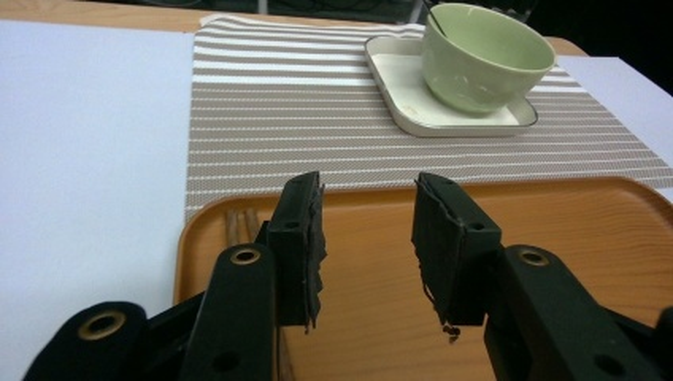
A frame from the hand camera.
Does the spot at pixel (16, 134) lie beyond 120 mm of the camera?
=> Yes
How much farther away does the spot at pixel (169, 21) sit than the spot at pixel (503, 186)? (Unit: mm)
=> 85 mm
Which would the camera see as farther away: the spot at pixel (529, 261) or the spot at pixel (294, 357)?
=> The spot at pixel (294, 357)
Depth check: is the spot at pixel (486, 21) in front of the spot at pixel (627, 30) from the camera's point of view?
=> Yes
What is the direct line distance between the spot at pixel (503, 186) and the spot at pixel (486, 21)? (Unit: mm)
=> 189 mm
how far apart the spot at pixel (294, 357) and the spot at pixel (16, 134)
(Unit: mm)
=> 229 mm
